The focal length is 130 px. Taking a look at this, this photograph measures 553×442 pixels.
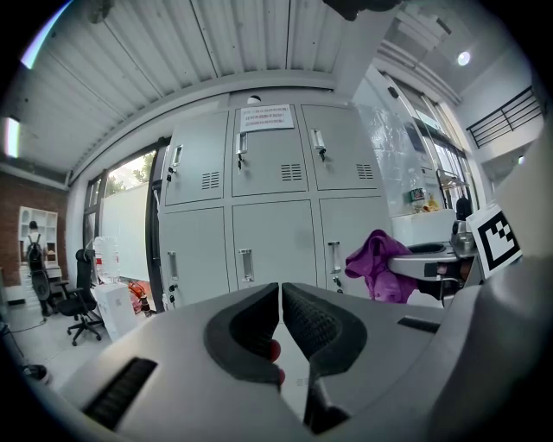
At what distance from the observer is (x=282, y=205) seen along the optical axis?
1.373ft

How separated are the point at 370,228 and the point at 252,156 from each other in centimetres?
49.5

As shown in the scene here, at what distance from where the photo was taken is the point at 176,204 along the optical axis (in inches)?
16.46

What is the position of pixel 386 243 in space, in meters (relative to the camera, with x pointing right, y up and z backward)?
(0.161, -0.034, -0.158)

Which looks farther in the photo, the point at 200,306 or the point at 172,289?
the point at 172,289

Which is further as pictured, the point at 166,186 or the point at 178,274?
the point at 166,186

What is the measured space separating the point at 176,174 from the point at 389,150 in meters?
1.009

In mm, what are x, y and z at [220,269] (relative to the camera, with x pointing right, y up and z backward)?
(-187, -163, -396)

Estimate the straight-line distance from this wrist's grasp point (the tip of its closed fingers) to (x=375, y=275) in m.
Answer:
0.153

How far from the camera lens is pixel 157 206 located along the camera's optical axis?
114.6cm

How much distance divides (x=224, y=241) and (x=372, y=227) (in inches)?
20.46

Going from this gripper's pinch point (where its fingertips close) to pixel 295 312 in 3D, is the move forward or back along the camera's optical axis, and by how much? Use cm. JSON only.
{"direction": "back", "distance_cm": 2.5}

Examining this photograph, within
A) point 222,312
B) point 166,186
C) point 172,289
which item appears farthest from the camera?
point 166,186

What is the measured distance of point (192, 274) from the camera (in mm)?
393

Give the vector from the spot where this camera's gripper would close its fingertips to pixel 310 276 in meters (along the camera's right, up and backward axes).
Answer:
(0.098, -0.127, -0.284)

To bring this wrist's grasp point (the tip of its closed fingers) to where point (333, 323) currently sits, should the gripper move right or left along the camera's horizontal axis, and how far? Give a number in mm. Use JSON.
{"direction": "right", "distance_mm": 20}

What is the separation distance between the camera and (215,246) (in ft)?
1.325

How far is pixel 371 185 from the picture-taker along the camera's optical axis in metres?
0.429

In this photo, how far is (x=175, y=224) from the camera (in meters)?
0.410

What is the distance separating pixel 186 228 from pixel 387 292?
55.6 centimetres

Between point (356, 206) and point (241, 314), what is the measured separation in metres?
0.477

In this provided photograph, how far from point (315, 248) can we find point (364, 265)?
0.794ft

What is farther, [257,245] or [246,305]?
[257,245]

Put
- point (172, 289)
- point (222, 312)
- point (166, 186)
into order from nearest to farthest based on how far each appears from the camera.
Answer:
point (222, 312) < point (172, 289) < point (166, 186)

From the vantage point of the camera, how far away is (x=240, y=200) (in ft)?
1.376

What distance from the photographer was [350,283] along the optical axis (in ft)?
1.281

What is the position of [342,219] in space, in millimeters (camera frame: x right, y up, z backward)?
(220, 3, -414)
